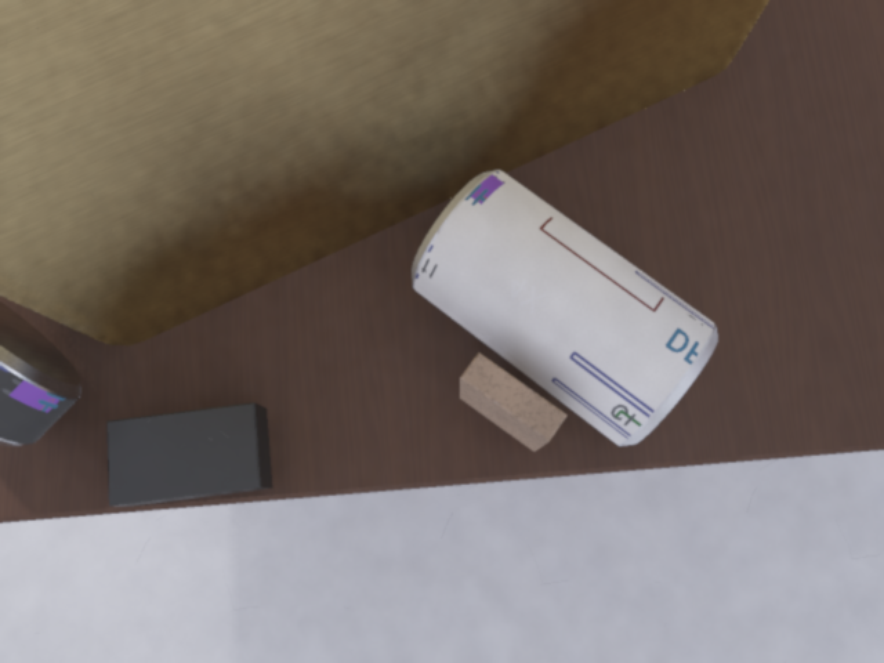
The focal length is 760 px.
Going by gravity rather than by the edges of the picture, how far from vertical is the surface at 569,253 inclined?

69°

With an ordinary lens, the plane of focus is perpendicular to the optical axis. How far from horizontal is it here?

13°

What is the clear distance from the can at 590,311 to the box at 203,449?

8.8 cm

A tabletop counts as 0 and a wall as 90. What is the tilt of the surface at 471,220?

4°

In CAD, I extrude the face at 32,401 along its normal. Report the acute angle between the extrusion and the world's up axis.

72°

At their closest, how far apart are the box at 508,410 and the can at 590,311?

0.8 cm

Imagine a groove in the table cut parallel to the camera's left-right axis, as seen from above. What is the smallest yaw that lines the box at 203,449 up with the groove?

7°

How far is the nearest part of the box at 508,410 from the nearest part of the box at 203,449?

9.2 cm

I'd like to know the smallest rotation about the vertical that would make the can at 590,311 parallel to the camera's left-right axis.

38°

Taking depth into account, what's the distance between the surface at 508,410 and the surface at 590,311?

5.1 cm

